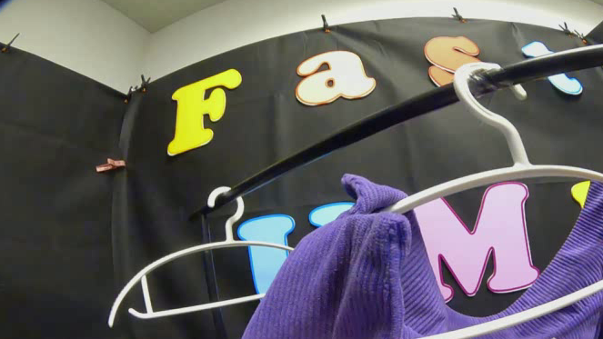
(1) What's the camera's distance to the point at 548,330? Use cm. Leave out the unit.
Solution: 13.2
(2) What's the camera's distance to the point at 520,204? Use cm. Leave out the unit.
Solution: 56.8
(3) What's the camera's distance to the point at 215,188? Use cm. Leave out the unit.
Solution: 82.7
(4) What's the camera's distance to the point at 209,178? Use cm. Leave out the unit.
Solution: 84.2
